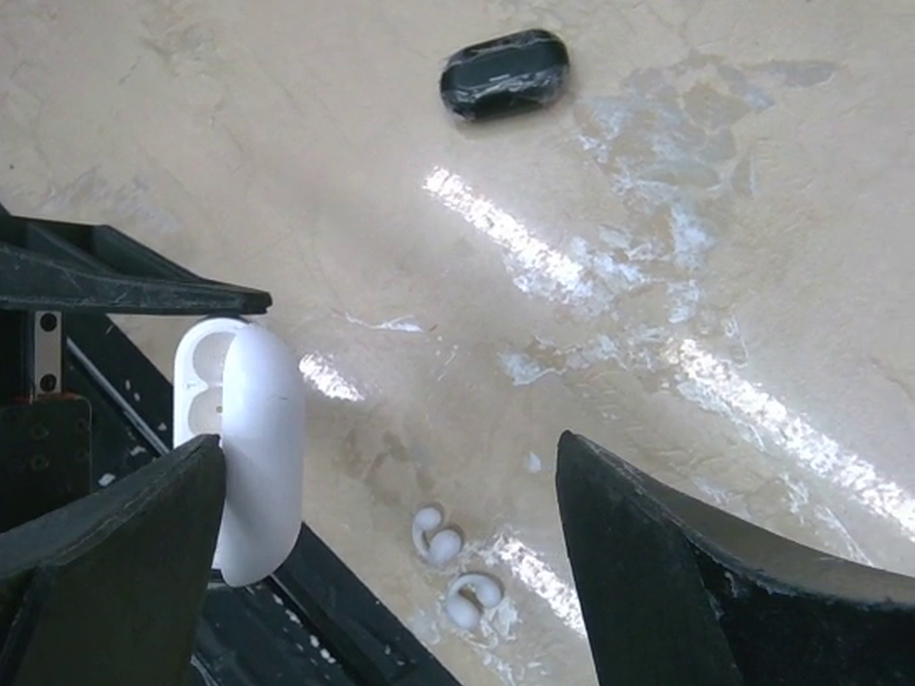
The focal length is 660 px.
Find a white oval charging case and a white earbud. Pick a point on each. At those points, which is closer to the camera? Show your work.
White oval charging case: pixel (237, 385), depth ≈ 15.2 cm
White earbud: pixel (440, 546), depth ≈ 32.1 cm
Compare the depths: 15.2 < 32.1
Closer to the camera: white oval charging case
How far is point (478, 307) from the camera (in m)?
0.34
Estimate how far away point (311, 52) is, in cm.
40.0
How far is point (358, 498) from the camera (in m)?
0.35
